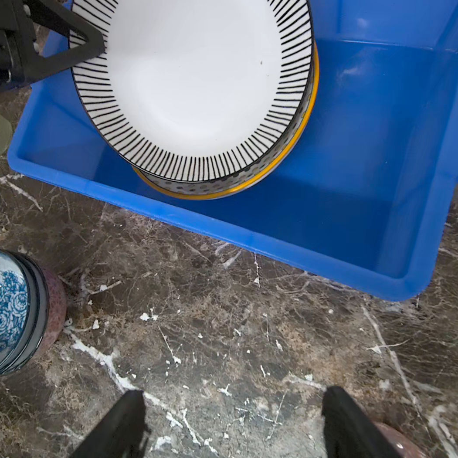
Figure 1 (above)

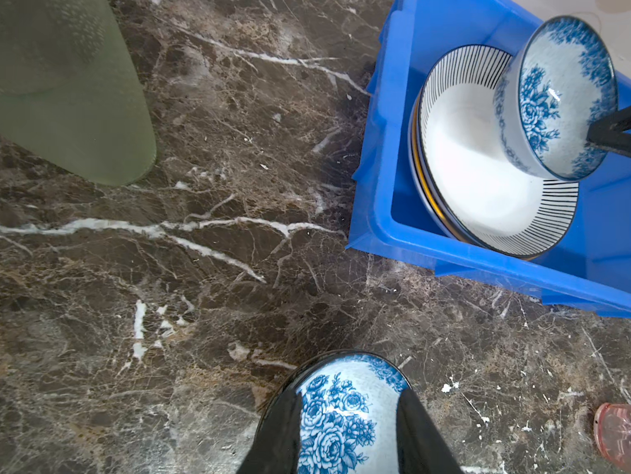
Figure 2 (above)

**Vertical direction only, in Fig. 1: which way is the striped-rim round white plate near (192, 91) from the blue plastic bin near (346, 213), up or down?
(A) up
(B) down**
A

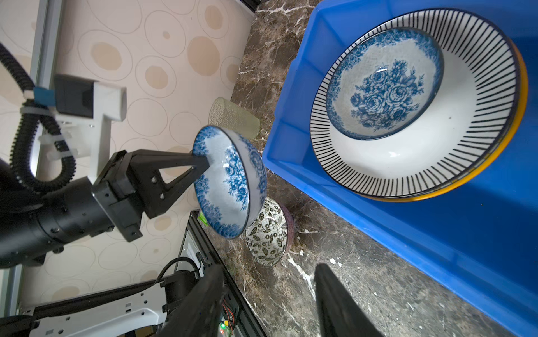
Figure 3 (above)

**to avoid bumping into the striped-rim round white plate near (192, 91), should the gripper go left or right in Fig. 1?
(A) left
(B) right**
B

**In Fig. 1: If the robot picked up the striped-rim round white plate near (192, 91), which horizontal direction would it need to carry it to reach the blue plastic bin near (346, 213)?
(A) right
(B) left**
A

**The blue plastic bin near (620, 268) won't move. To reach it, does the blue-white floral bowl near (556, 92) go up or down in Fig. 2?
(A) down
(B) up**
A

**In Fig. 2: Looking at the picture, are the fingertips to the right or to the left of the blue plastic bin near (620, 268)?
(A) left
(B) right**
A

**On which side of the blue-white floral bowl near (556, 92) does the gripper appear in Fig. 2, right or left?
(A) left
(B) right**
A

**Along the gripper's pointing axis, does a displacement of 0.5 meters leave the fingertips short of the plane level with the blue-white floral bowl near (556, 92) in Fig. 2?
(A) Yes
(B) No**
B

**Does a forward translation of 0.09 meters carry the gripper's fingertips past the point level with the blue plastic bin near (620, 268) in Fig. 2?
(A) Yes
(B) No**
B

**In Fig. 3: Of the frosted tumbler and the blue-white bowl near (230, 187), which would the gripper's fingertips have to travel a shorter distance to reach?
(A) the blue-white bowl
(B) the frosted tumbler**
A

